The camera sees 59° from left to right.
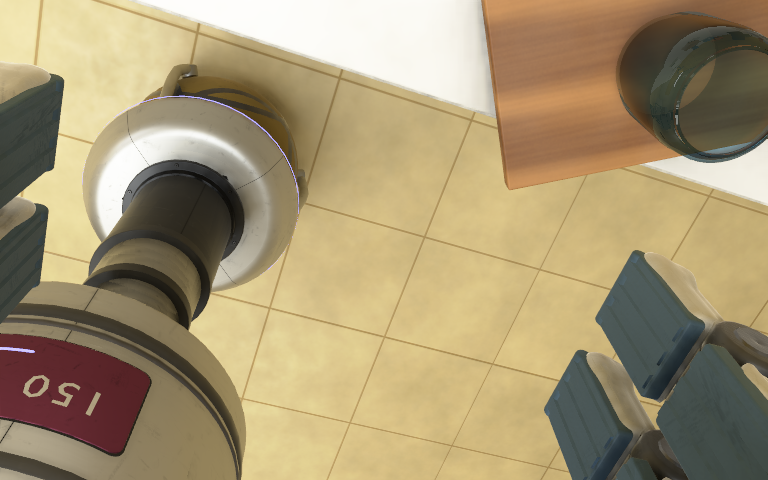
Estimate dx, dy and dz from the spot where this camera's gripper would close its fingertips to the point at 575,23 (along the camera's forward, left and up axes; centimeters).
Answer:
(32.5, -14.4, 15.6)

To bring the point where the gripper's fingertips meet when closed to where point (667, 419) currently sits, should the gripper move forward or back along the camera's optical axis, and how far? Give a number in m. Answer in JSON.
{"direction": "back", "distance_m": 0.026}

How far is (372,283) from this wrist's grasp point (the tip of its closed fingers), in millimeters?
1516

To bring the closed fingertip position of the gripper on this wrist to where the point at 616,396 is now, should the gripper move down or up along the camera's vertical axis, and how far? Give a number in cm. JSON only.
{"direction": "down", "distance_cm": 2.8}

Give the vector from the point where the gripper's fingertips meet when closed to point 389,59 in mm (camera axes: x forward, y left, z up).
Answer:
(363, -14, 141)

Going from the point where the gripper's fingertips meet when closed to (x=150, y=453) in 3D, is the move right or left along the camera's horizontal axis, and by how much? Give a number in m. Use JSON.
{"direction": "left", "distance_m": 0.163}

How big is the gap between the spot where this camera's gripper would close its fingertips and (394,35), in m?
0.39

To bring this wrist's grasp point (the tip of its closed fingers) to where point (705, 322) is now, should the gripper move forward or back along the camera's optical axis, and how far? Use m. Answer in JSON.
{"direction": "back", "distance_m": 0.023}

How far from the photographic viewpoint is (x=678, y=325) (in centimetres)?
12.6

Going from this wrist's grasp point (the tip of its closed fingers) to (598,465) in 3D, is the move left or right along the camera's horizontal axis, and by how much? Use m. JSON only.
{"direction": "right", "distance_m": 0.055}

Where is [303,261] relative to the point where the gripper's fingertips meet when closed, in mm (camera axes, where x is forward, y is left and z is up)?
(1477, 182, -46)

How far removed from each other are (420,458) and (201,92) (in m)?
1.22

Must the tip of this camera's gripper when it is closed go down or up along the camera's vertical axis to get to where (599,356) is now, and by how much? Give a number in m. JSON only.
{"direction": "down", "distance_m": 0.022}

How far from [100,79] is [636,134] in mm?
1214

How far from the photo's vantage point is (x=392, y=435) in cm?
189.0

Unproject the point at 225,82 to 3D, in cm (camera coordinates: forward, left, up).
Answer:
(125.1, 29.2, 29.0)

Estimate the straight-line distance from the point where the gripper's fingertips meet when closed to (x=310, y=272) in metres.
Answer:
1.50

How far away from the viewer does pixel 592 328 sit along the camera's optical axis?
1750 millimetres

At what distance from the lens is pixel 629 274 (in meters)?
0.15

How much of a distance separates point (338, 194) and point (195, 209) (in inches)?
22.98
